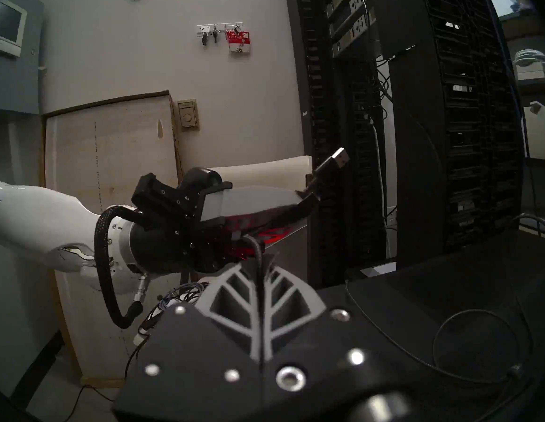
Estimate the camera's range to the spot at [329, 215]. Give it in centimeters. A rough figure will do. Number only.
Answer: 109
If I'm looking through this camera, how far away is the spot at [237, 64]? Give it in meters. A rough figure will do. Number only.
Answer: 0.99
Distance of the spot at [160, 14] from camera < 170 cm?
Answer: yes
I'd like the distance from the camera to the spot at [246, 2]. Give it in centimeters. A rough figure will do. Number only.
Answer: 94
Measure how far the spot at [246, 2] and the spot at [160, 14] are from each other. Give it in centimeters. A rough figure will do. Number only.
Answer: 42
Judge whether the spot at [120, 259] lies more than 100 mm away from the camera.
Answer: yes
